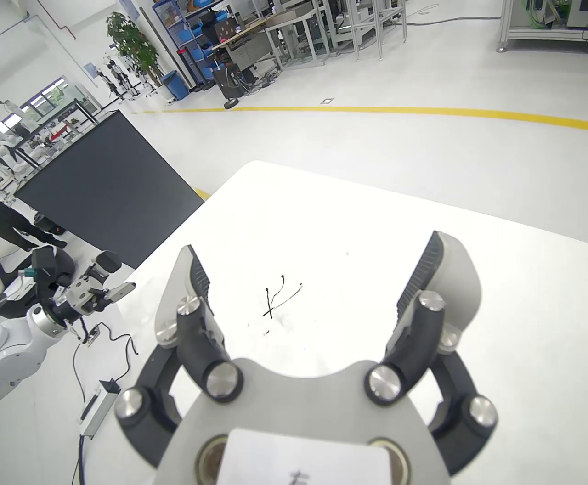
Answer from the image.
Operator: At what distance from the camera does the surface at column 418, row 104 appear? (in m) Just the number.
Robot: 1.821
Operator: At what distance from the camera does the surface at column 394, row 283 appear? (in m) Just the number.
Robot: 0.368
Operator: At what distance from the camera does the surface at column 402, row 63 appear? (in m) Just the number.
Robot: 2.371
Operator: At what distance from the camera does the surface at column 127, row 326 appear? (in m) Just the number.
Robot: 0.506
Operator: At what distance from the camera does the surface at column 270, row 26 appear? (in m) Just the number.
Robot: 3.040
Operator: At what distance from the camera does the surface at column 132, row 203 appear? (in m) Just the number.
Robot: 1.535
